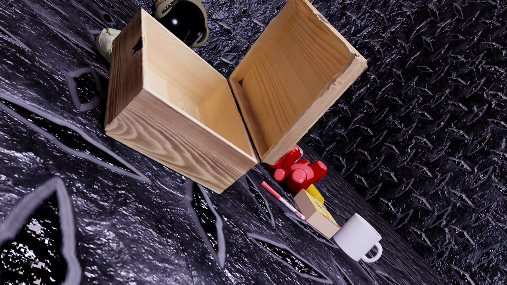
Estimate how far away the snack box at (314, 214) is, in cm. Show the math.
Opposite edges: (296, 194), (335, 233)
Actual span ≈ 15.0 cm
Span in the image = √((335 - 296)² + (233 - 194)²) = 55 px
Focal length ≈ 360 px
Distance from the camera = focal length · actual span / span in the image = 360 · 15.0 / 55 = 98.2 cm
